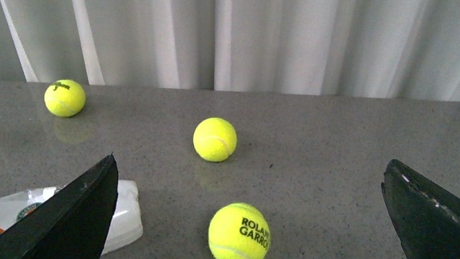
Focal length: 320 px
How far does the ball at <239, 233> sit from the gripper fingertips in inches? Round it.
approx 10 in
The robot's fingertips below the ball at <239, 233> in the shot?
no
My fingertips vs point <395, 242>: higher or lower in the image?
higher
